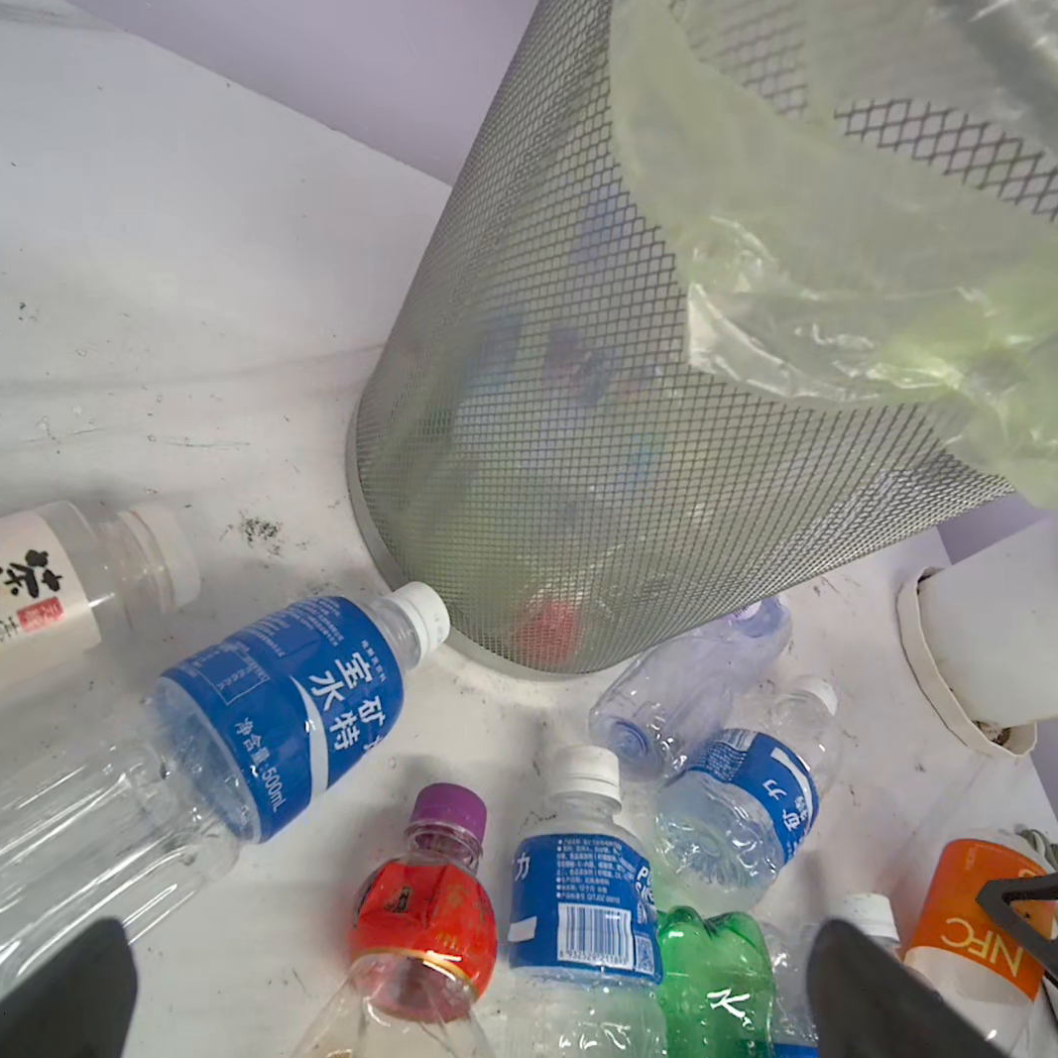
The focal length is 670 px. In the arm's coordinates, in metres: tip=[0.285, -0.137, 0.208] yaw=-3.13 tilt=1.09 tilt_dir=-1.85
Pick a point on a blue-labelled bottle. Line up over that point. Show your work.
Blue-labelled bottle: at (148, 839)
Going straight down, the gripper lands at: (210, 997)
Offset right in the picture ≈ -0.031 m
Offset up in the picture ≈ 0.047 m
Picture right, in the arm's axes = (cos(yaw), sin(yaw)) = (cos(-3.13), sin(-3.13)) = (-1.000, -0.012)
Picture up, in the arm's axes = (-sin(yaw), cos(yaw)) = (0.012, -1.000)
Move = offset right * picture right + offset up * picture up = -0.031 * (-1.000, -0.012) + 0.047 * (0.012, -1.000) = (0.032, -0.047) m
Goal = tip + move = (0.285, -0.137) + (0.032, -0.047) = (0.317, -0.184) m
Length of the move = sqrt(0.032^2 + (-0.047)^2) = 0.057 m
Lined up already (within 0.02 m)? 0.057 >= 0.02, so no
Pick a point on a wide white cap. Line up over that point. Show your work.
Wide white cap: at (584, 768)
Going straight down, the gripper lands at: (210, 997)
Offset right in the picture ≈ 0.141 m
Offset up in the picture ≈ 0.084 m
Picture right, in the arm's axes = (cos(yaw), sin(yaw)) = (cos(-3.13), sin(-3.13)) = (-1.000, -0.012)
Picture up, in the arm's axes = (-sin(yaw), cos(yaw)) = (0.012, -1.000)
Move = offset right * picture right + offset up * picture up = 0.141 * (-1.000, -0.012) + 0.084 * (0.012, -1.000) = (-0.140, -0.086) m
Goal = tip + move = (0.285, -0.137) + (-0.140, -0.086) = (0.145, -0.223) m
Length of the move = sqrt((-0.140)^2 + (-0.086)^2) = 0.164 m
Lined up already (within 0.02 m)? 0.164 >= 0.02, so no
